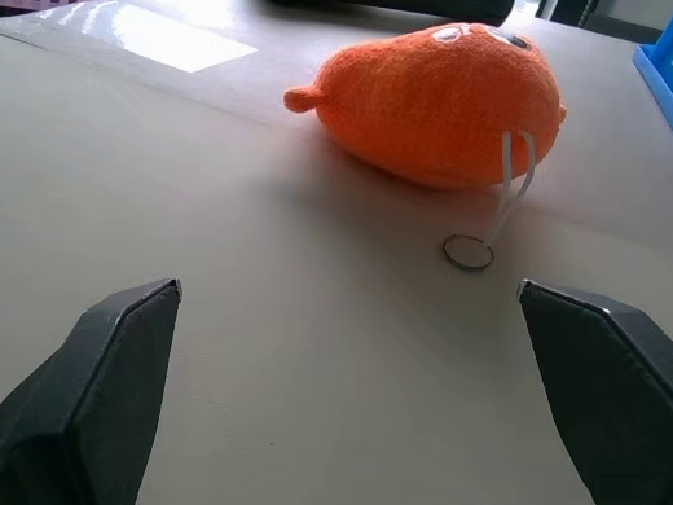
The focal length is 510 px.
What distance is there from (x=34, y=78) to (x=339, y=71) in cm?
14.7

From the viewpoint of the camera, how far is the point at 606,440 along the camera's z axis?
7.4 cm

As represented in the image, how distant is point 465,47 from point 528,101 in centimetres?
3.0

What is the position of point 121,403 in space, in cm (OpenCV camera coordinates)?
(-3.0, 2.1, 6.7)

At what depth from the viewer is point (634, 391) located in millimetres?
69

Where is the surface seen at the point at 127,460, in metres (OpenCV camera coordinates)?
(-0.030, 0.030, 0.070)

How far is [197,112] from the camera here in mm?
233

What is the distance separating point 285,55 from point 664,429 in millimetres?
288

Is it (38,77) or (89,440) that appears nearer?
(89,440)

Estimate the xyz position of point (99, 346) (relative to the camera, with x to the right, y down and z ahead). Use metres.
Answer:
(-0.032, 0.013, 0.066)

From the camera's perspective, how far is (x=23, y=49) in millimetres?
254

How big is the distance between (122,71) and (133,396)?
0.228 meters

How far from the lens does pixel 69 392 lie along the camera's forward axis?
0.195 feet

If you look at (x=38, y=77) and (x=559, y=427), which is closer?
(x=559, y=427)

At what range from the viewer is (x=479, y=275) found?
0.178 metres

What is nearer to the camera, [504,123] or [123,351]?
[123,351]

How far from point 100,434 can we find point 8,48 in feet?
0.878

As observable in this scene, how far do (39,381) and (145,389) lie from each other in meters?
0.019

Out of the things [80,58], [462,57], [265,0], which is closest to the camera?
[462,57]

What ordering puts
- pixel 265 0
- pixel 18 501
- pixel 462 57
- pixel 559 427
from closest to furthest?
pixel 18 501, pixel 559 427, pixel 462 57, pixel 265 0

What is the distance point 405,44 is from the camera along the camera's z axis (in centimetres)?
19.4

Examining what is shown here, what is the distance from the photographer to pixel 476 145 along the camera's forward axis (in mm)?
188

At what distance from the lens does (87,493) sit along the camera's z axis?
59 millimetres
